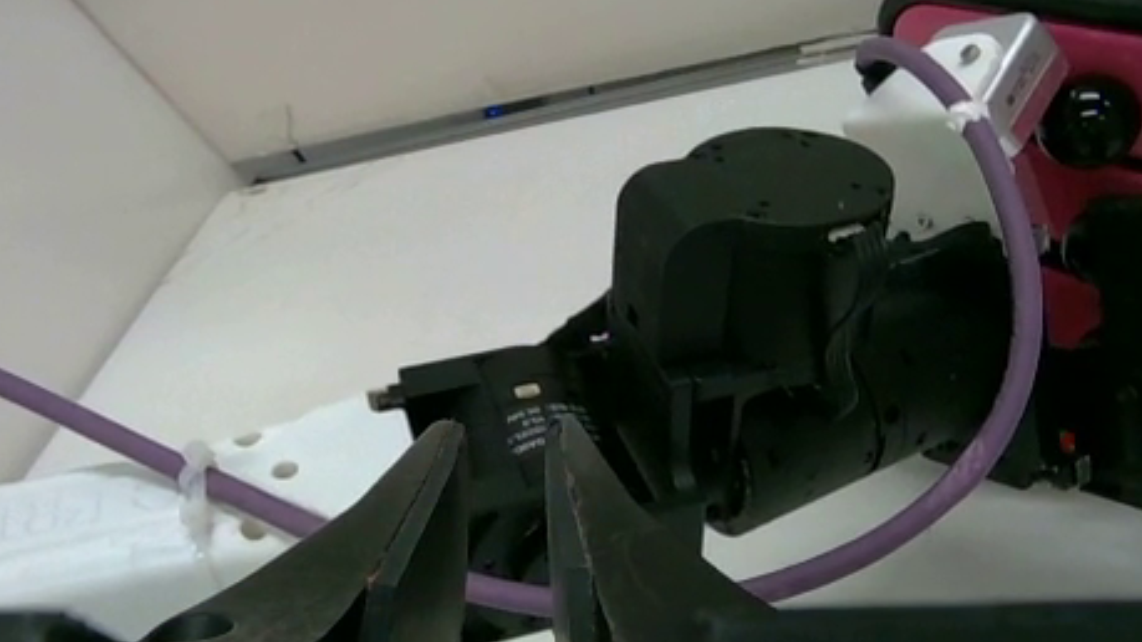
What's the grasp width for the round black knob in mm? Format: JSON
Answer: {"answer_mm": 27}
